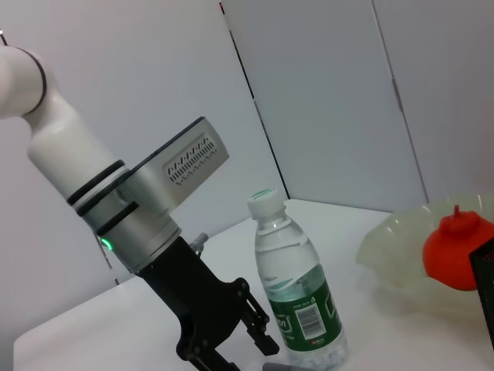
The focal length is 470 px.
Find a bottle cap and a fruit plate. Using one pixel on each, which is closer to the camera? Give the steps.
Bottle cap: pixel (266, 202), depth ≈ 41.8 cm
Fruit plate: pixel (390, 250), depth ≈ 55.5 cm
Compare the depths: 41.8 < 55.5
Closer to the camera: bottle cap
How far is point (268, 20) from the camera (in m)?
0.829
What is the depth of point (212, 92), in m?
0.955
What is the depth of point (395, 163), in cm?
70.3
